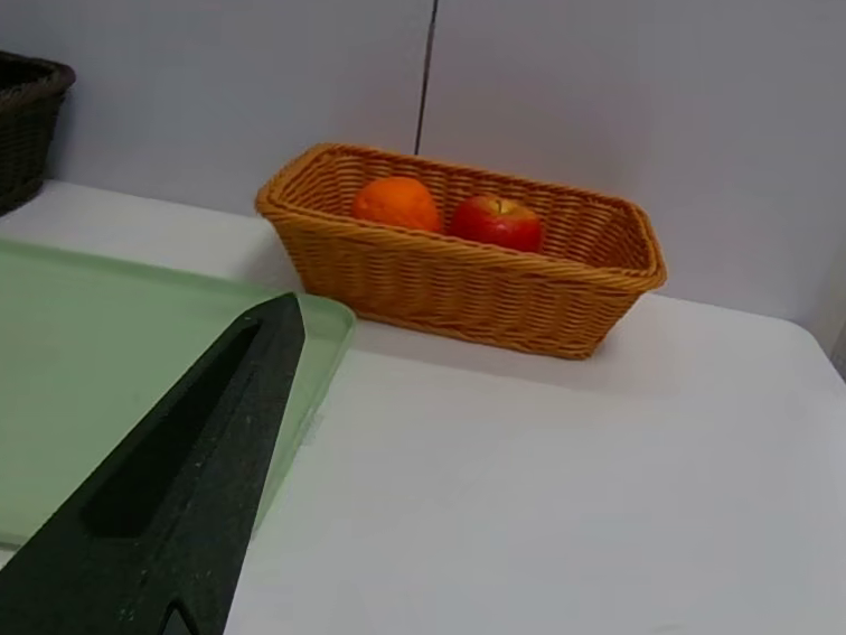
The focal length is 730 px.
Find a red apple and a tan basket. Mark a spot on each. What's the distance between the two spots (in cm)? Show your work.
Red apple: pixel (495, 221), depth: about 56.2 cm
Tan basket: pixel (431, 282), depth: about 51.6 cm
Offset in the image plane: about 6.8 cm
Depth offset = 56.2 - 51.6 = 4.6 cm
Distance = sqrt(offset in the image plane^2 + depth offset^2) = sqrt(6.8^2 + 4.6^2) = 8.2 cm
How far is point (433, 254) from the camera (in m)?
0.486
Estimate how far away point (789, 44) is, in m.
0.589
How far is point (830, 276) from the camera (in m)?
0.696
